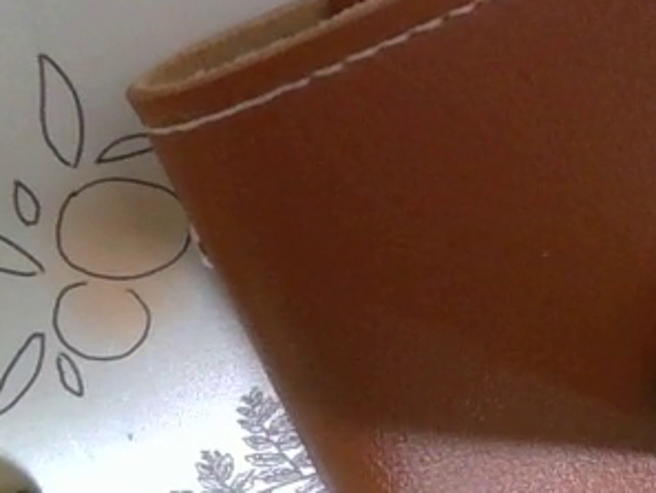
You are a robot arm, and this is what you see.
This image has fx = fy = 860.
Operator: depth of the spot at pixel x=520, y=403
Robot: Seen from the camera, the spot at pixel x=520, y=403 lies at a depth of 8.6 centimetres.
Operator: How far is the card holder at x=564, y=219 to the spot at pixel x=520, y=403?
Robot: A string stretched from the card holder at x=564, y=219 to the spot at pixel x=520, y=403 would measure 2.0 centimetres.
Operator: Find the distance between the card holder at x=564, y=219 and the camera.
Robot: In camera coordinates, the card holder at x=564, y=219 has a depth of 7.8 centimetres.
Operator: Camera distance of the spot at pixel x=643, y=421?
Robot: As far as I can tell, the spot at pixel x=643, y=421 is 9.2 centimetres from the camera.
Operator: Between the spot at pixel x=400, y=197 and the spot at pixel x=175, y=476, what's the distance?
Robot: The real-world distance between the spot at pixel x=400, y=197 and the spot at pixel x=175, y=476 is approximately 4.6 centimetres.
